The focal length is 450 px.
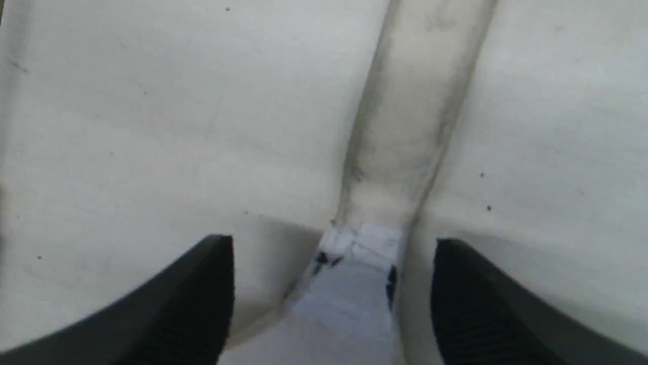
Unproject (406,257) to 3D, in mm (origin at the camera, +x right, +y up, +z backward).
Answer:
(25, -26, -136)

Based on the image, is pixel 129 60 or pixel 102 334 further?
pixel 129 60

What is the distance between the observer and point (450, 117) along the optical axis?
5.07 inches

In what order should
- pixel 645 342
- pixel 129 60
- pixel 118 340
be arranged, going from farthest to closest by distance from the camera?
pixel 129 60, pixel 645 342, pixel 118 340

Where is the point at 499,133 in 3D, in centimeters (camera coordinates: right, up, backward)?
(4.9, 1.1, -12.6)

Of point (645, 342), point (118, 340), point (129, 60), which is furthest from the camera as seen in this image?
point (129, 60)

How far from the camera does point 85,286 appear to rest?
16.4 cm

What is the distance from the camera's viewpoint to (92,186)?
15.9 cm

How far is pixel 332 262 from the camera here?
0.449ft

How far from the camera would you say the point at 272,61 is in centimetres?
13.9

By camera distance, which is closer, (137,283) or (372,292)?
(372,292)

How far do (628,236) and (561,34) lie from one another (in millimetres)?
57

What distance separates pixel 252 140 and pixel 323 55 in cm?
3.4

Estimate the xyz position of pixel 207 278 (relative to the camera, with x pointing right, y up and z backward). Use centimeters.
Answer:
(-2.5, -2.3, -9.8)

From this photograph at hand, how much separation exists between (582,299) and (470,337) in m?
0.05

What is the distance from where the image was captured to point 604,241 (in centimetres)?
12.3

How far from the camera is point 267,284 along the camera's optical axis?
0.15 m

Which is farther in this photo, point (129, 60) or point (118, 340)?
point (129, 60)

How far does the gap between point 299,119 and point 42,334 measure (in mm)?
130

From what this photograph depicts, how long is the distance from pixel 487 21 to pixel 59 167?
0.485ft

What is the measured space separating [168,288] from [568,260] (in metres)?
0.10

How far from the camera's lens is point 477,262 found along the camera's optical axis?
101 mm

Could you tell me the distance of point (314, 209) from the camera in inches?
5.56
